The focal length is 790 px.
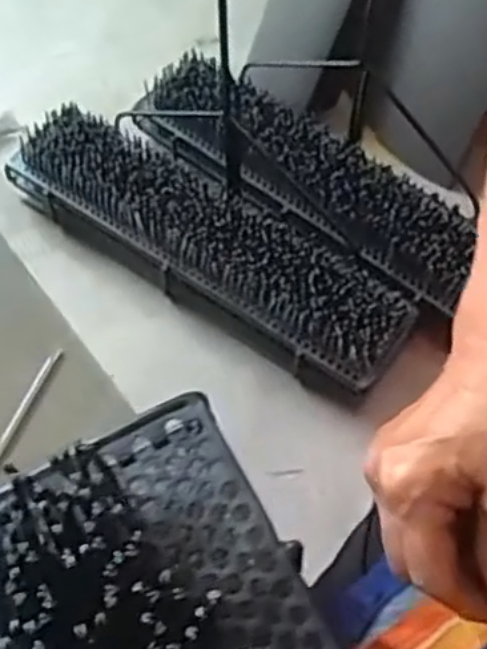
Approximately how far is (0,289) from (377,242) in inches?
23.46

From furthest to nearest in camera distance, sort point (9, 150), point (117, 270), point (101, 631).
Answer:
point (9, 150) → point (117, 270) → point (101, 631)

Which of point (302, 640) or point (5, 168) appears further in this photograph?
point (5, 168)

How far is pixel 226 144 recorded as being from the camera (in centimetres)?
112.0

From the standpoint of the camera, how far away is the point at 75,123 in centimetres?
109.0

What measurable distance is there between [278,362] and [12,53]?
836 millimetres

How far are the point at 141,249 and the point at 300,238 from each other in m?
0.211

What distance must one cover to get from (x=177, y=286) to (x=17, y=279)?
1.875 feet

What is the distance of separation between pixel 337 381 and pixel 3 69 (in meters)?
0.904

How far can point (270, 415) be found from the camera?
3.293 feet

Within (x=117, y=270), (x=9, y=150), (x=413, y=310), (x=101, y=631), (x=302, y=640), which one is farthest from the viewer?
(x=9, y=150)

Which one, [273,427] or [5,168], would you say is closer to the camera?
[273,427]

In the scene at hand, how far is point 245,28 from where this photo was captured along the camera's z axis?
1.766 m

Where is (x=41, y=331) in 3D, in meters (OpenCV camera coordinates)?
(-0.126, 0.004, 0.494)

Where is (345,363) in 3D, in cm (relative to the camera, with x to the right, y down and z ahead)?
(12.1, 4.5, 96.0)

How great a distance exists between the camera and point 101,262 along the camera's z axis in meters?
1.087

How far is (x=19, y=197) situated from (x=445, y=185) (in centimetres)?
63.8

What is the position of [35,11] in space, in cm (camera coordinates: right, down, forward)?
(-39.2, -58.9, 143.3)

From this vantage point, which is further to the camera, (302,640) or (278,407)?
(278,407)

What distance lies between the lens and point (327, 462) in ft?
3.191

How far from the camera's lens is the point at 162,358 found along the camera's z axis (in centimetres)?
103.5

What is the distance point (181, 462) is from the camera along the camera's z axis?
381 millimetres

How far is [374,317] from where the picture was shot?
0.952 metres
